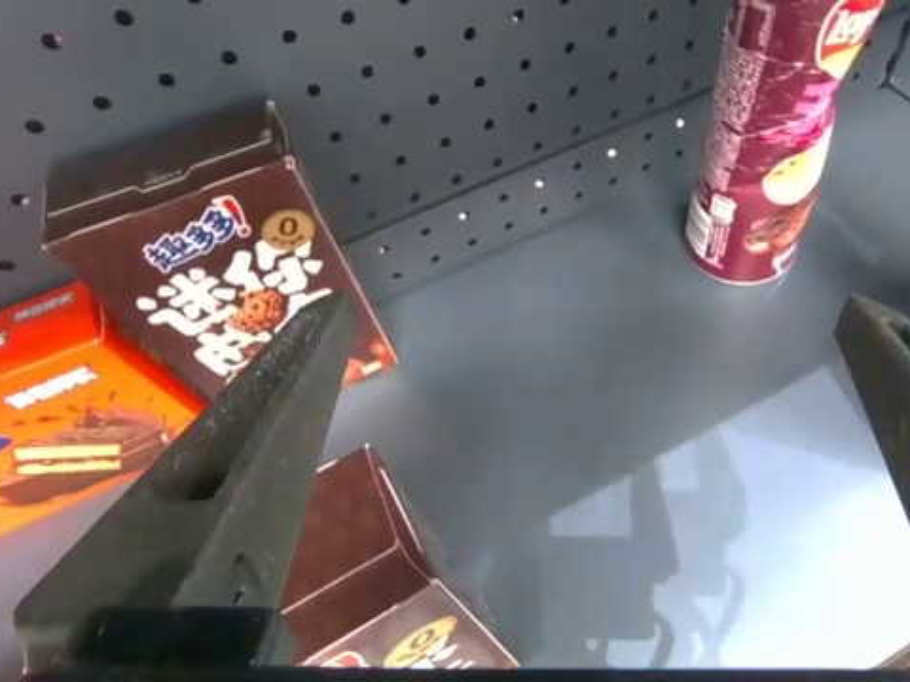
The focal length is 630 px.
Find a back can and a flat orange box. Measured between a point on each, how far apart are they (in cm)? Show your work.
Back can: pixel (766, 152), depth ≈ 28.2 cm
Flat orange box: pixel (36, 417), depth ≈ 26.9 cm
Gap in the image plane ≈ 34.2 cm
Depth gap = 28.2 − 26.9 = 1.3 cm
Straight-line distance = √(gap in the image plane² + depth gap²) = √(34.2² + 1.3²) = 34.2 cm
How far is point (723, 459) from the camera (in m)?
0.306
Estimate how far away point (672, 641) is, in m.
0.263
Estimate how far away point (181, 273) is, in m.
0.247
